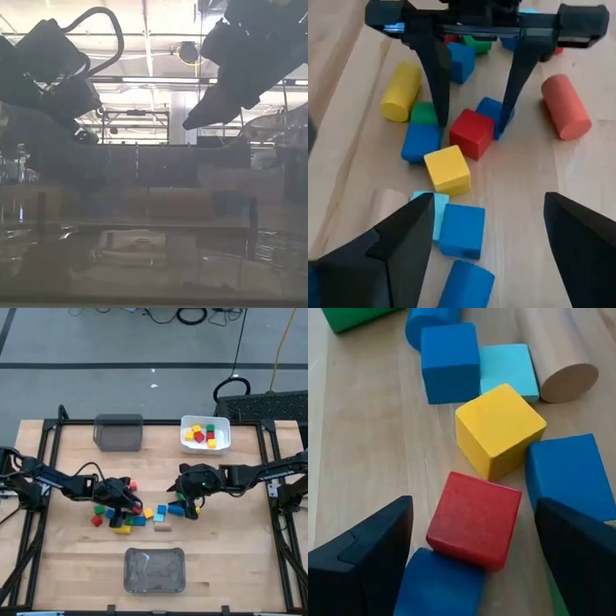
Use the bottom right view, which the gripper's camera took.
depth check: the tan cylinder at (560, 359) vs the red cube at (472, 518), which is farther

the tan cylinder

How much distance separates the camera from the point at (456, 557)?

approximately 10.4cm

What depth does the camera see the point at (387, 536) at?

approximately 7.5cm

